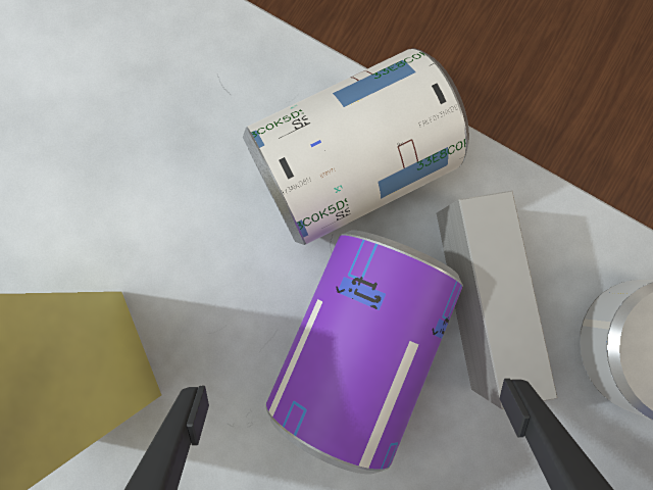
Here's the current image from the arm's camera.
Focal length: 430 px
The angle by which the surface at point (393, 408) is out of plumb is 57°.
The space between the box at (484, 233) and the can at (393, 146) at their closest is 1.7 centimetres.
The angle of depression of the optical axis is 84°.
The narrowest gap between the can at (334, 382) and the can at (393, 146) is 0.4 centimetres.
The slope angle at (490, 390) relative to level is 90°.
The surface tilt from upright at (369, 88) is 63°.
